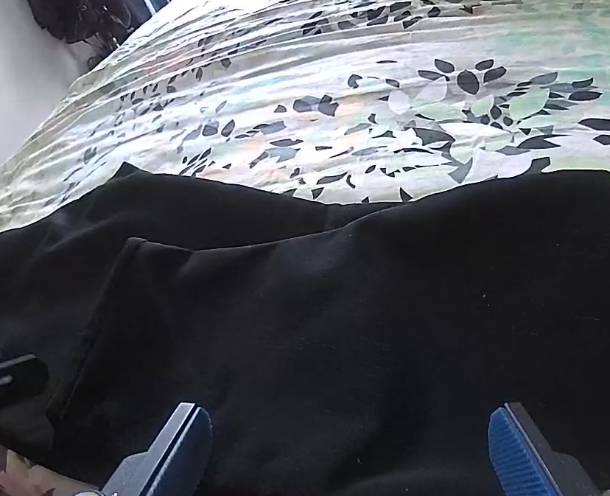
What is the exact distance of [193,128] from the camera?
48.6 centimetres

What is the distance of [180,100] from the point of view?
1.892 ft

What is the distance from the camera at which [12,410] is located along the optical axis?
251 mm

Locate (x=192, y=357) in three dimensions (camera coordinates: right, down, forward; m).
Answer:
(-0.056, 0.052, 0.214)

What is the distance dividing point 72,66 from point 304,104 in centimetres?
267.7

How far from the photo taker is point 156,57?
82.5cm

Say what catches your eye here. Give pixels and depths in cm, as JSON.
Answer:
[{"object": "floral duvet", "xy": [488, 79], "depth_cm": 37.2}]

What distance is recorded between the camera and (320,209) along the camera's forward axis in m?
0.277

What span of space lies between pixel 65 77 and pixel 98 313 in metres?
2.793

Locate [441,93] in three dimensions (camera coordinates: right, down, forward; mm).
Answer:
(117, -138, 372)

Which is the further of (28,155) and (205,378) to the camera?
(28,155)

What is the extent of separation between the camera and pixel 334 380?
17.5cm

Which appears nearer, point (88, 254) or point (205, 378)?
point (205, 378)

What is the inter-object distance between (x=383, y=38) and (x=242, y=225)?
35.5 cm

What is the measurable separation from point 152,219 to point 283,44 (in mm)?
383

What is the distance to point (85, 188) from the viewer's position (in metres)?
0.500

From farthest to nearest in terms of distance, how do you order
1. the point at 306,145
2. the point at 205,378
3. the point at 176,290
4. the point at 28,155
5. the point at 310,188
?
the point at 28,155, the point at 306,145, the point at 310,188, the point at 176,290, the point at 205,378

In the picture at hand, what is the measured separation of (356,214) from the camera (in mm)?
262
